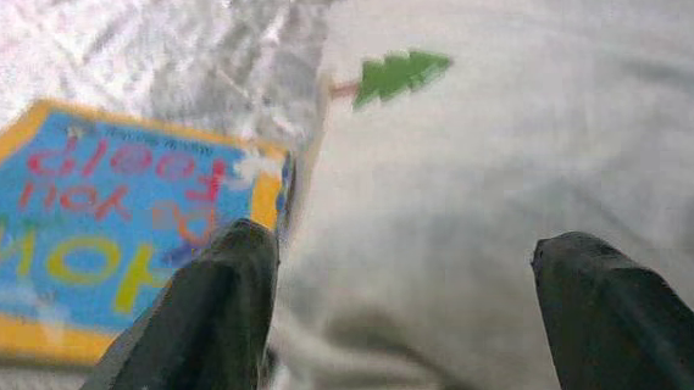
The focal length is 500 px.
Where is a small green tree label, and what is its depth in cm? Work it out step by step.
Pixel: (400, 71)
Edge pixels: (331, 92), (450, 59)
Span in the image = √((450 − 331)² + (92 − 59)²) = 123 px
True span ≈ 6.0 cm
Depth = focal length × true span / span in the image = 500 × 6.0 / 123 = 24.4 cm
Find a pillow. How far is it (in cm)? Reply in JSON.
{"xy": [590, 107], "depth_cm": 18.8}
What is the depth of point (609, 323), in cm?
7.2
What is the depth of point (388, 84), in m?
0.23
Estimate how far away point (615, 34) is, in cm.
20.6
